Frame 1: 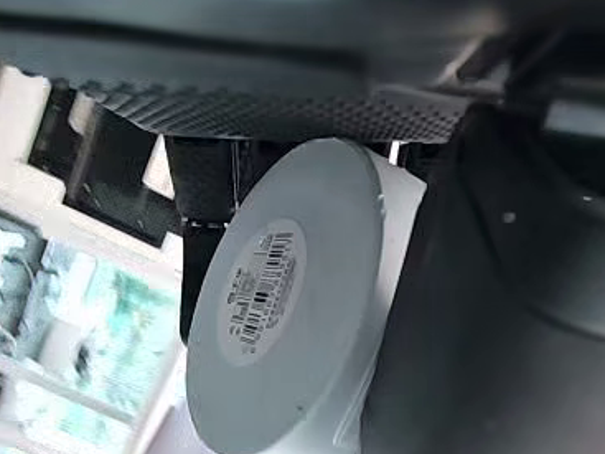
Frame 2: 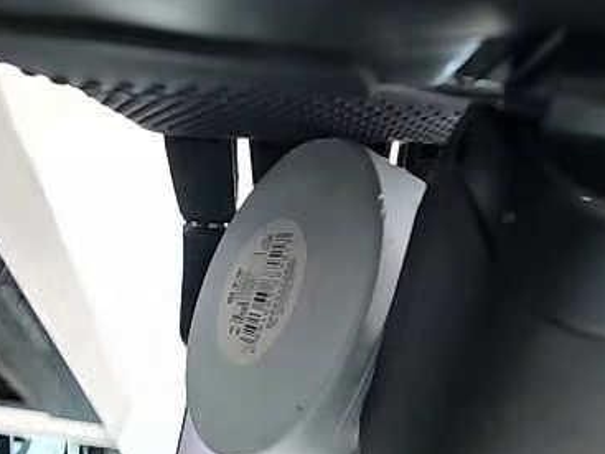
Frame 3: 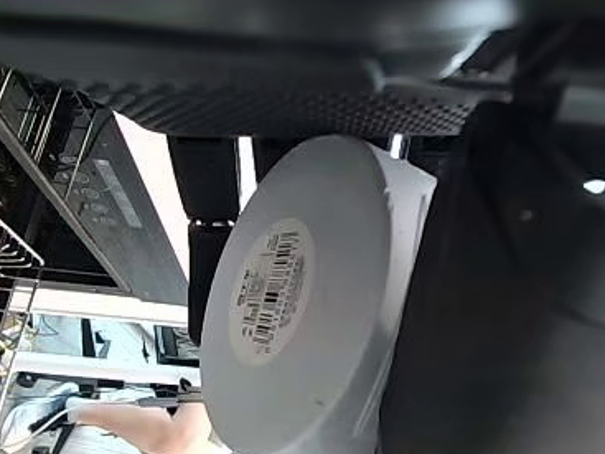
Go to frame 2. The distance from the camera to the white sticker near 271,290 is 0.092m.
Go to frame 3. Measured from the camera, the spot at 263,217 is 0.105m away.
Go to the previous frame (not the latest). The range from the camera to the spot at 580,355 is 0.044m.
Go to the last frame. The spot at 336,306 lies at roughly 0.075m from the camera.
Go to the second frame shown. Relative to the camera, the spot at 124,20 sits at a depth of 0.051m.
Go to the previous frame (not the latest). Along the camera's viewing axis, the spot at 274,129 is 0.102m out.
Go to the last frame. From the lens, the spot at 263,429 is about 0.077m away.
